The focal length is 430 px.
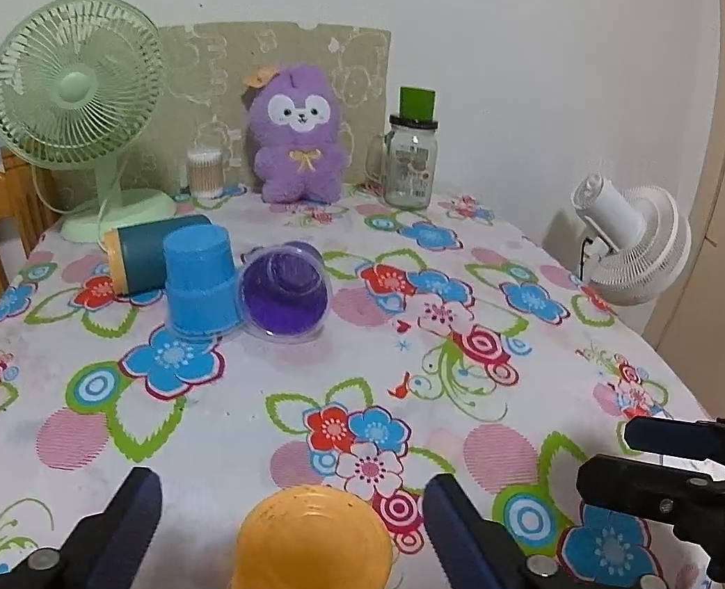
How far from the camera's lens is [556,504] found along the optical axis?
234mm

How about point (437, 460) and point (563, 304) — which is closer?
point (437, 460)

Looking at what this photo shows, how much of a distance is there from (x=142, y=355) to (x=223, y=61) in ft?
1.648

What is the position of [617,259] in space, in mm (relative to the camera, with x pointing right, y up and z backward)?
(552, 95, -804)

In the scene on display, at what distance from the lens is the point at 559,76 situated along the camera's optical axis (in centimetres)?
76.3

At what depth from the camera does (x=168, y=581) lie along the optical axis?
0.532 ft

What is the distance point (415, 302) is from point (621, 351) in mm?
235

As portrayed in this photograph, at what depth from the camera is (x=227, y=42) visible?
0.564 m

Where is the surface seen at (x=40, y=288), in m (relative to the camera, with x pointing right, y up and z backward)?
(-0.356, 0.021, -0.381)

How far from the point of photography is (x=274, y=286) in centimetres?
36.4

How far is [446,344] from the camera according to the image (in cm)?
36.6

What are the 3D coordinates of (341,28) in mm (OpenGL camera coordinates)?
(-14, 443, -609)

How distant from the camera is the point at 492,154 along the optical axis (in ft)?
2.675

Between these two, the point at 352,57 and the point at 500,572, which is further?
the point at 352,57

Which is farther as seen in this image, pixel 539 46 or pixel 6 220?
pixel 539 46

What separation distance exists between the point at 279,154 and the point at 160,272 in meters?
0.293

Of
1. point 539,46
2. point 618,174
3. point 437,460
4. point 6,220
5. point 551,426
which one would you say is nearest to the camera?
point 437,460

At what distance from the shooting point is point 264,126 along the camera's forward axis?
1.929ft

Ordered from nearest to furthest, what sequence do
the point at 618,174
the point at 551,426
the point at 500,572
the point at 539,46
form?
the point at 500,572 < the point at 551,426 < the point at 539,46 < the point at 618,174

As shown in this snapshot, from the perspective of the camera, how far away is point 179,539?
0.605 feet

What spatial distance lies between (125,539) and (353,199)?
0.631m

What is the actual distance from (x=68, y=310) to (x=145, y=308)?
86 millimetres

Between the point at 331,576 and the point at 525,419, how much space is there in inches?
9.01
